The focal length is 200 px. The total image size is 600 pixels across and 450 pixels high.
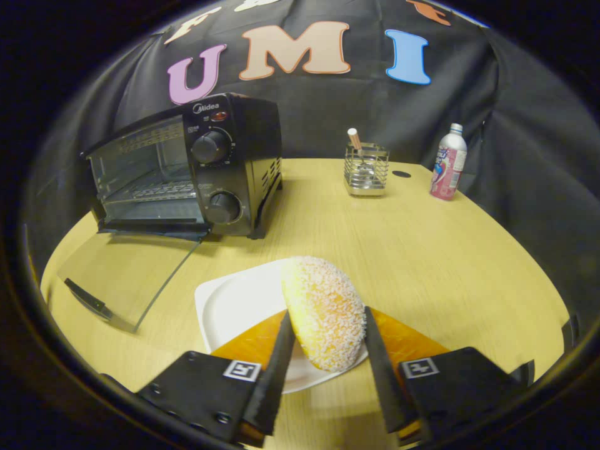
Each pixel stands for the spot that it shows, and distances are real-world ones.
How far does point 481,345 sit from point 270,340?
207 mm

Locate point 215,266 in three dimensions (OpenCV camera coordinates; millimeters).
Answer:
(-108, 58, 241)

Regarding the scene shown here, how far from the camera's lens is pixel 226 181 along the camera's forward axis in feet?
0.70

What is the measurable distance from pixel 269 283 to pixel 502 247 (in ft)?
1.25

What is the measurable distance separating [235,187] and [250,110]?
0.10 metres

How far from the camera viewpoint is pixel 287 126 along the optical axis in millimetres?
611

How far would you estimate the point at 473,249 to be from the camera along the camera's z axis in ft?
0.76

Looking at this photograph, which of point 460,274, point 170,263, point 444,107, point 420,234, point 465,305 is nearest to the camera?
point 465,305

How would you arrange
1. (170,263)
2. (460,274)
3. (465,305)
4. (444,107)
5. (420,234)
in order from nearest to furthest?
(465,305)
(460,274)
(170,263)
(420,234)
(444,107)

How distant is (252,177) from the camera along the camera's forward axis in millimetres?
236

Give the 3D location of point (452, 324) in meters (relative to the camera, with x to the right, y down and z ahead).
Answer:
(0.150, 0.117, 0.141)

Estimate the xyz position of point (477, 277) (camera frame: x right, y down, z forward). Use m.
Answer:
(0.230, 0.079, 0.185)

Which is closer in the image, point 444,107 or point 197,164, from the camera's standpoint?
point 197,164

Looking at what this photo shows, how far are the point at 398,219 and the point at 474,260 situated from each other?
15.4 cm

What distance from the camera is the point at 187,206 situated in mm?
296

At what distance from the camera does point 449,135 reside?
0.30m

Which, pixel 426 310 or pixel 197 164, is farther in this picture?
pixel 197 164

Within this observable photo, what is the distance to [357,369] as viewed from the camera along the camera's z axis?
121 millimetres

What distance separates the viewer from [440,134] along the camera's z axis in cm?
53.7

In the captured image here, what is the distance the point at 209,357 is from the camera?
67 millimetres

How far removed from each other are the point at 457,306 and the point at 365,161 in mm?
338

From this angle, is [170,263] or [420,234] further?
[420,234]

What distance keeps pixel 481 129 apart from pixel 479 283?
2.558 feet
